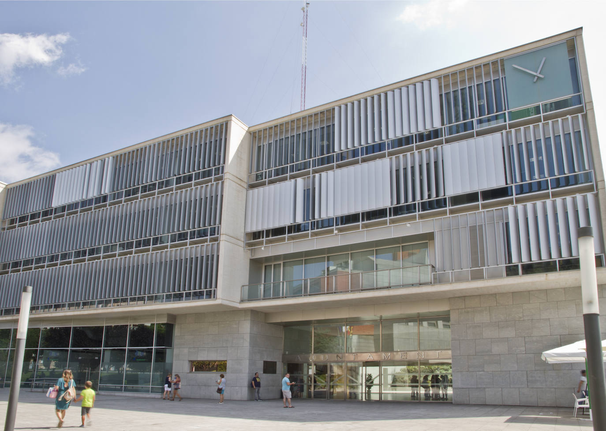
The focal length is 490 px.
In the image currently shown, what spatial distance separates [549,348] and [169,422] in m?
14.2

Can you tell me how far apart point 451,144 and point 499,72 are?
12.5 ft

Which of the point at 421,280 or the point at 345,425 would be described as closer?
the point at 345,425

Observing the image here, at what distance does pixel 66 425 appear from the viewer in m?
14.2

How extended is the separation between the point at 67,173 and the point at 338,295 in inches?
854

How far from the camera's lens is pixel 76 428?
13.8m

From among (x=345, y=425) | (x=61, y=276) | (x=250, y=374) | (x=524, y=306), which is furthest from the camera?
(x=61, y=276)

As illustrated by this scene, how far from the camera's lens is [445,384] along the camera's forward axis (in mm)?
22578

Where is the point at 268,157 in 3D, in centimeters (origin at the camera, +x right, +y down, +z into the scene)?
(-195, -327, 2780)

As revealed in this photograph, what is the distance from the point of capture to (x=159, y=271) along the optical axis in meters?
27.1

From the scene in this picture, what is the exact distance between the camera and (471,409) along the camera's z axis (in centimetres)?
1841

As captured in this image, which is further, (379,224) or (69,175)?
(69,175)

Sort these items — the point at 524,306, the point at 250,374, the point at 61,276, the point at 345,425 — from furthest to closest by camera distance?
the point at 61,276 → the point at 250,374 → the point at 524,306 → the point at 345,425

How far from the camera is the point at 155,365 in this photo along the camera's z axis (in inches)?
1099

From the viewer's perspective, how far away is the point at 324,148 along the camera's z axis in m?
25.9

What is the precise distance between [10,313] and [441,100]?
1188 inches

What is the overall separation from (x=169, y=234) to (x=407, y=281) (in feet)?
44.7

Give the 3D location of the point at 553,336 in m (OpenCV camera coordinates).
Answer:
(9.70, 4.70, 19.08)

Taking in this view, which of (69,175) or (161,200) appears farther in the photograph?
(69,175)

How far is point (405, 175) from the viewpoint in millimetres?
22766

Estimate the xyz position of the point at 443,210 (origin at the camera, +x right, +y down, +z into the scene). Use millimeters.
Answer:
(6117, -202, 21531)

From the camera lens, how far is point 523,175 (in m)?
20.0

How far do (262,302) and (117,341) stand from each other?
10543 mm
